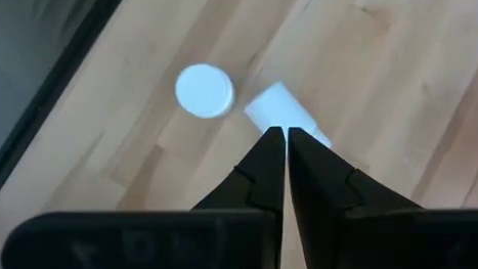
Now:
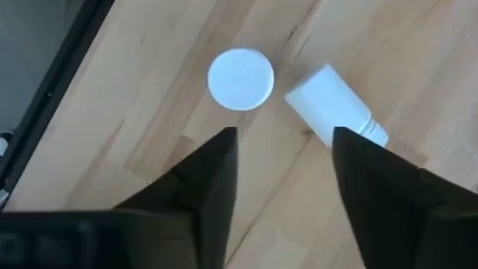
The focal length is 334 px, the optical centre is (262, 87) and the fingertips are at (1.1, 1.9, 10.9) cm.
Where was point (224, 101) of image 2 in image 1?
[189, 105]
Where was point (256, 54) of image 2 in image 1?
[217, 70]
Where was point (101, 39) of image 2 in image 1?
[90, 60]
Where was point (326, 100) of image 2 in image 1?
[277, 111]
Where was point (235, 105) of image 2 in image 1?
[200, 112]
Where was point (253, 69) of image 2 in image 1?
[213, 80]
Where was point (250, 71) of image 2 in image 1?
[210, 82]
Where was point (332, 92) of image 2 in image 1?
[282, 104]
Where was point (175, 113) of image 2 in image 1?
[151, 123]
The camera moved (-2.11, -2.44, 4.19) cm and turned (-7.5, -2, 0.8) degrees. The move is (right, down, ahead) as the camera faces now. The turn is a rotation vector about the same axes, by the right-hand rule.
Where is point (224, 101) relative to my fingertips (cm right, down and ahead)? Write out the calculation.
Match in image 1: (189, 105)
Lens distortion: small
Without the rotation = (189, 105) rotated by (7.5, 2, -0.8) degrees = (201, 62)
Shift in y = 62 - 101 = -39 px
Pixels from centre = 62 - 87 = -25 px
Depth = (focal length * move down - pixels from centre * move ahead) / shift = (334 * (-2.44) - (-25) * 4.19) / (-39) = (-814.96 - (-104.75)) / (-39) = -710.21 / (-39) = 18.2 cm
Right of the camera = (x - centre x) * depth / focal length = (224 - 262) * 18.2 / 334 = -2.1 cm
Down from the camera = (y - centre y) * depth / focal length = (101 - 87) * 18.2 / 334 = 0.8 cm
Offset = (right, down, depth) - fingertips = (-2.1, 0.8, 18.2) - (1.1, 1.9, 10.9) = (-3.2, -1.1, 7.3) cm
Between the fingers? no
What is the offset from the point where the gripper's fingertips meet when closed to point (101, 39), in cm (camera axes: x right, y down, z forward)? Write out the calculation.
Match in image 1: (90, 60)
Lens distortion: small
Without the rotation = (90, 60) rotated by (7.5, 2, -0.8) degrees = (101, 18)
Shift in y = 18 - 39 = -21 px
Pixels from centre = 18 - 87 = -69 px
Depth = (focal length * move down - pixels from centre * move ahead) / shift = (334 * (-2.44) - (-69) * 4.19) / (-21) = (-814.96 - (-289.11)) / (-21) = -525.85 / (-21) = 25.0 cm
Right of the camera = (x - centre x) * depth / focal length = (101 - 262) * 25.0 / 334 = -12.1 cm
Down from the camera = (y - centre y) * depth / focal length = (39 - 87) * 25.0 / 334 = -3.6 cm
Offset = (right, down, depth) - fingertips = (-12.1, -3.6, 25.0) - (1.1, 1.9, 10.9) = (-13.2, -5.5, 14.1) cm
Between the fingers? no
